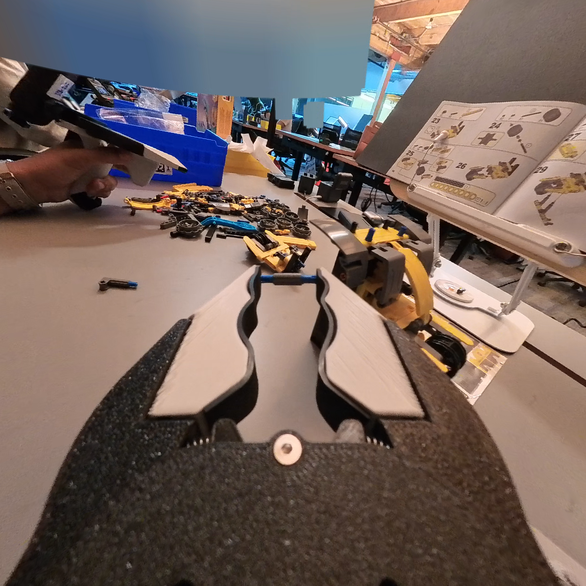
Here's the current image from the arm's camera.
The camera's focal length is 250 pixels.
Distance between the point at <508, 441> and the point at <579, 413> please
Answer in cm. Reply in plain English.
Close to 12.5 cm.
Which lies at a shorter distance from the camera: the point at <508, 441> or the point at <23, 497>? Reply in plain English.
The nearer one is the point at <23, 497>.
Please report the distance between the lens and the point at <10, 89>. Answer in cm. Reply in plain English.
56.6 cm.
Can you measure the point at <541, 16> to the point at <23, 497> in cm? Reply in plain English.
Roughly 65.7 cm.
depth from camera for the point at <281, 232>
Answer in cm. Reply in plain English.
47.0 cm from the camera.
